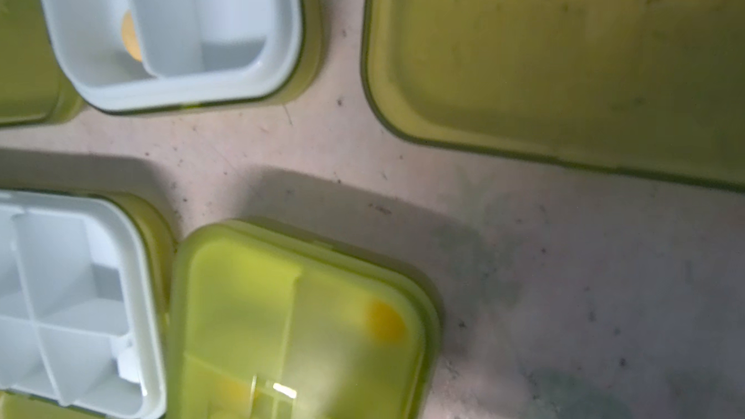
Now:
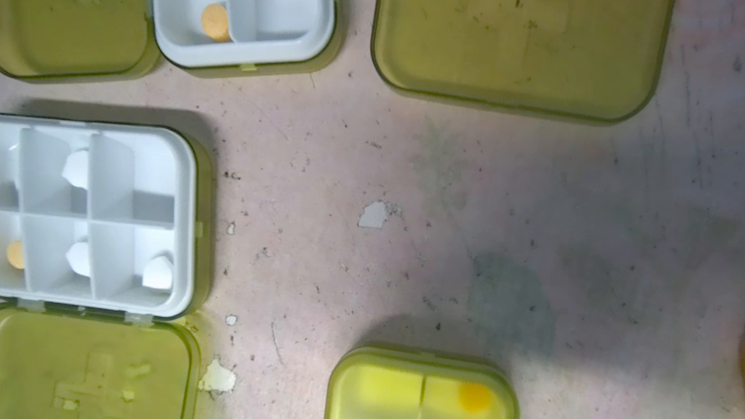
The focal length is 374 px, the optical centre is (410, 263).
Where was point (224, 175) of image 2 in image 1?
[190, 246]
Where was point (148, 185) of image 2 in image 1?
[105, 260]
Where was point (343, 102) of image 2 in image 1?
[332, 146]
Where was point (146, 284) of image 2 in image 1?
[122, 376]
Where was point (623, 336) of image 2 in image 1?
out of view
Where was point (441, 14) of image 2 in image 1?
out of view
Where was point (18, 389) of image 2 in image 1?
out of view
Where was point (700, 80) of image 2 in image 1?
out of view
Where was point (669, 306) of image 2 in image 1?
out of view
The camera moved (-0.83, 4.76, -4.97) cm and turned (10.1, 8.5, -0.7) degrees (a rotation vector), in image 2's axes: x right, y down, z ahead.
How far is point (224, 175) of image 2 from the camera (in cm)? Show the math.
Match in image 1: (190, 246)
Lens distortion: small
With the camera's turn undone = (190, 246) rotated by (-10.1, -8.5, 0.7) degrees = (105, 311)
Parallax in y = 311 - 175 = 136 px
Pixels from centre = 311 - 263 = 48 px
Depth = (focal length · move down - pixels from centre · move ahead) / parallax = (374 · 4.76 - 48 · (-4.97)) / 136 = (1780.24 - (-238.56)) / 136 = 2018.8 / 136 = 14.8 cm
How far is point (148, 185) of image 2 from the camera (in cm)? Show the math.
Match in image 1: (105, 260)
Lens distortion: small
With the camera's turn undone = (105, 260) rotated by (-10.1, -8.5, 0.7) degrees = (-7, 327)
Parallax in x = -7 - 148 = -155 px
Pixels from centre = -7 - 410 = -417 px
Depth = (focal length · move right - pixels from centre · move ahead) / parallax = (374 · (-0.83) - (-417) · (-4.97)) / (-155) = (-310.42 - 2072.49) / (-155) = -2382.91 / (-155) = 15.4 cm
